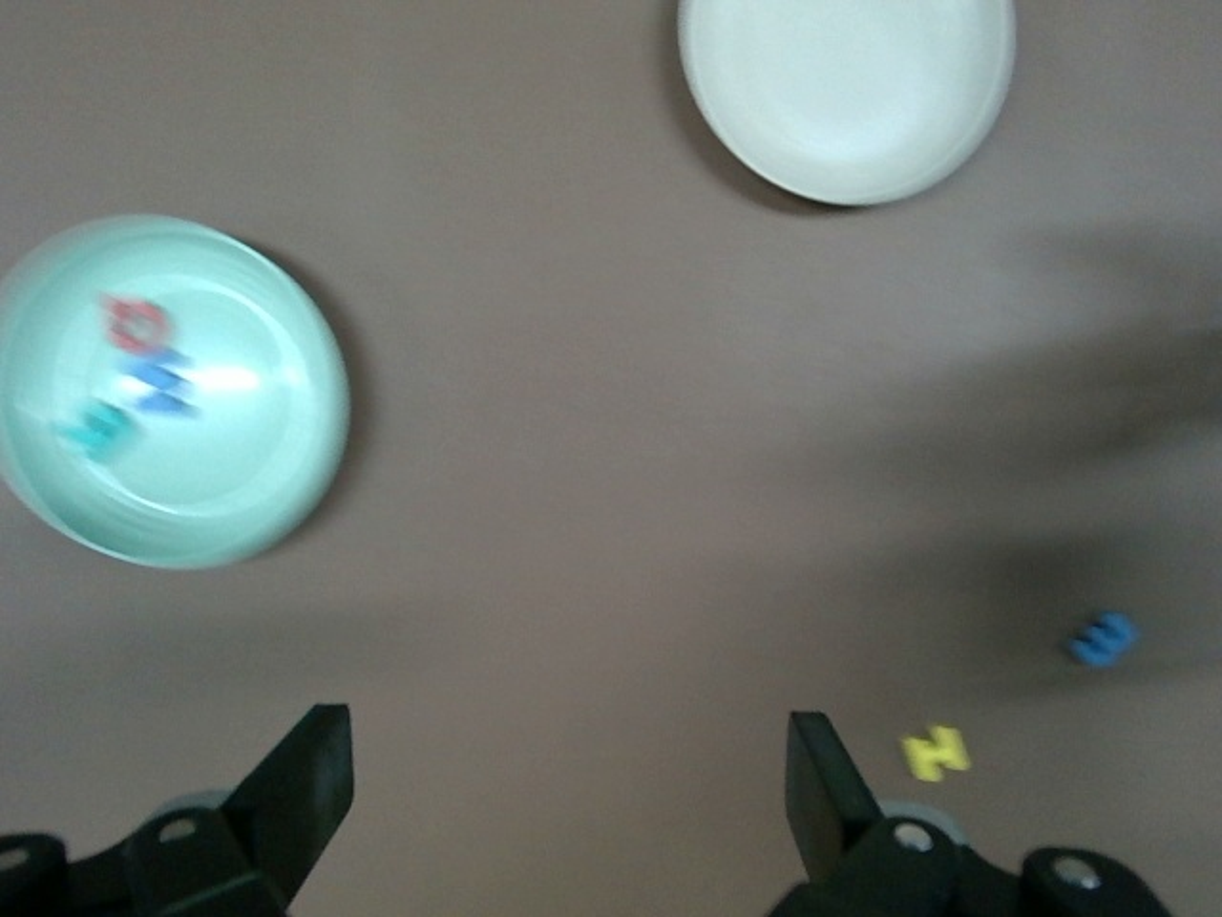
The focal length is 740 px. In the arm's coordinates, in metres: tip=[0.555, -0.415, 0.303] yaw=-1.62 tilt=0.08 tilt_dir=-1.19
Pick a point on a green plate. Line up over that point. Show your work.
Green plate: at (176, 386)
Spot straight below the gripper: (564, 539)
Gap right in the picture ~ -0.232 m
Gap up in the picture ~ 0.101 m
Picture right, in the arm's axes = (cos(yaw), sin(yaw)) = (cos(-1.62), sin(-1.62)) = (-0.049, -0.999)
Picture up, in the arm's axes = (-sin(yaw), cos(yaw)) = (0.999, -0.049)
Move = gap right * picture right + gap up * picture up = -0.232 * (-0.049, -0.999) + 0.101 * (0.999, -0.049) = (0.112, 0.227) m
Target = tip + move = (0.555, -0.415) + (0.112, 0.227) = (0.667, -0.188) m
Length of the move = sqrt(0.112**2 + 0.227**2) = 0.253 m
Lined up already (within 0.02 m)? 0.253 >= 0.02, so no
